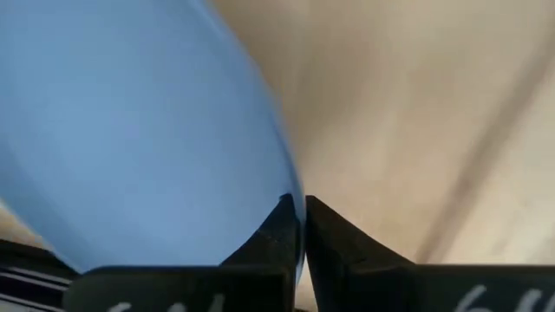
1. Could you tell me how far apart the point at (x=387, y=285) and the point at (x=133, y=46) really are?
0.122m
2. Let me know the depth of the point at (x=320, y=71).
0.120m
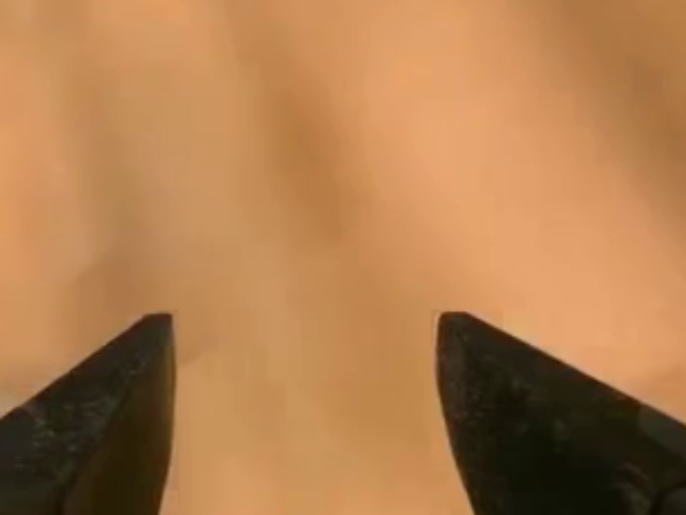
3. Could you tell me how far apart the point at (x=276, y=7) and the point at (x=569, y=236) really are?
0.193m
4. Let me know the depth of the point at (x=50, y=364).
0.409m
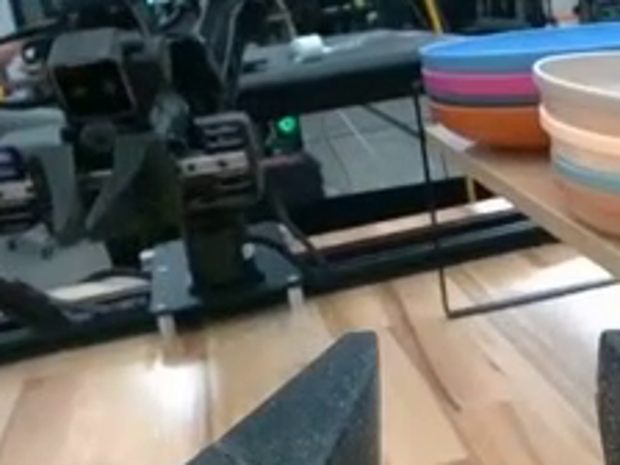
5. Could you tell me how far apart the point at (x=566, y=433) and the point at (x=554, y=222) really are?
0.155m
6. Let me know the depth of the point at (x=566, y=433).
0.488m
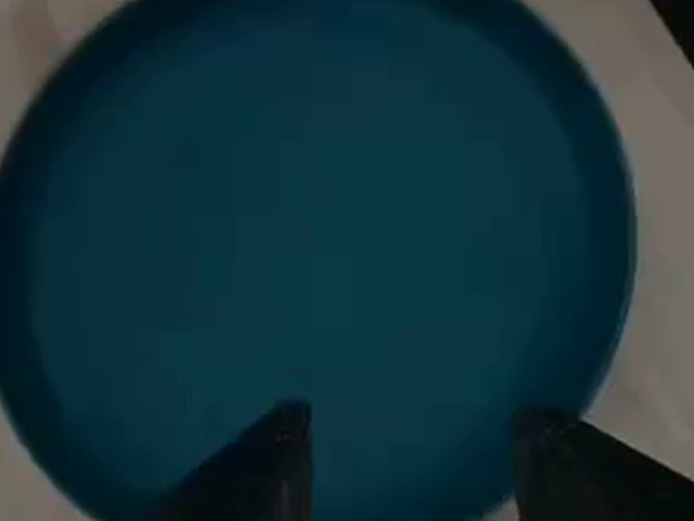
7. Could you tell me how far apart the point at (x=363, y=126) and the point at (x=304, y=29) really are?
0.041m
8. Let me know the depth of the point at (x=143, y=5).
0.262m
